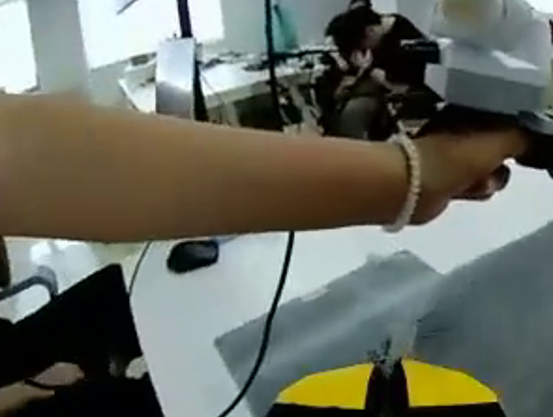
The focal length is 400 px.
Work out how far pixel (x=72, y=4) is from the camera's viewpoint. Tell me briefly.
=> Estimated at 3987 mm.
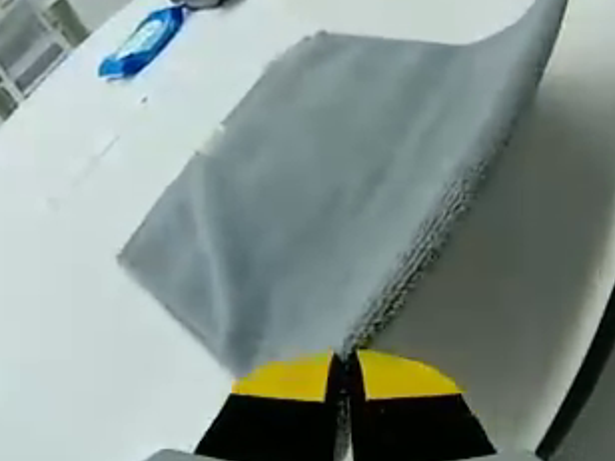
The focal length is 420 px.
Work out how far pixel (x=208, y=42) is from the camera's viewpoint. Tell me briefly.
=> Estimated at 586 mm.
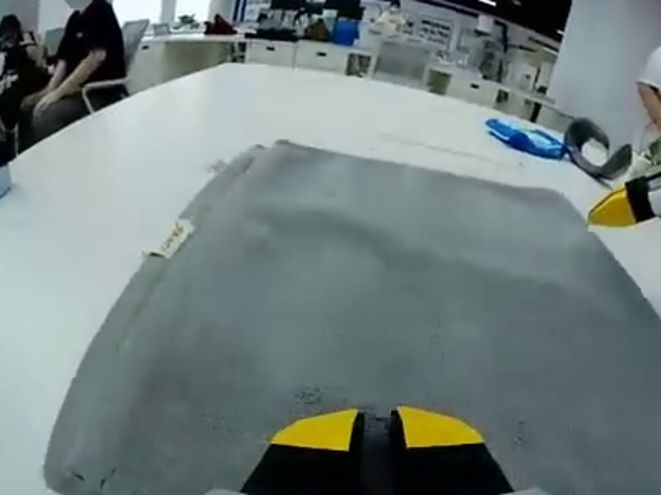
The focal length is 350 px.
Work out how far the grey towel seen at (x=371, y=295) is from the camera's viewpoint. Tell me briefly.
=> Estimated at 196 mm.
